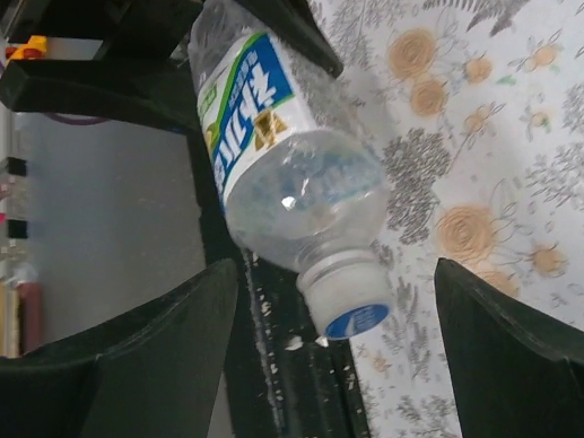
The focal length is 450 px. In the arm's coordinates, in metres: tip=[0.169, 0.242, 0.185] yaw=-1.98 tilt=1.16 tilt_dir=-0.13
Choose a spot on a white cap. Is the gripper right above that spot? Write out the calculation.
White cap: pixel (346, 288)
Where the gripper would land: (346, 269)
Offset right in the picture: about 0.001 m
Offset up in the picture: about -0.006 m
Picture right, in the arm's axes = (cos(yaw), sin(yaw)) = (cos(-1.98), sin(-1.98)) = (-0.398, -0.917)
Picture up, in the arm's axes = (-sin(yaw), cos(yaw)) = (0.917, -0.398)
Move = offset right * picture right + offset up * picture up = 0.001 * (-0.398, -0.917) + (-0.006) * (0.917, -0.398) = (-0.006, 0.001) m
New position = tip + move = (0.169, 0.242) + (-0.006, 0.001) = (0.163, 0.243) m
Distance to move = sqrt((-0.006)^2 + 0.001^2) = 0.006 m
Lined up (within 0.02 m)? 0.006 < 0.02, so yes
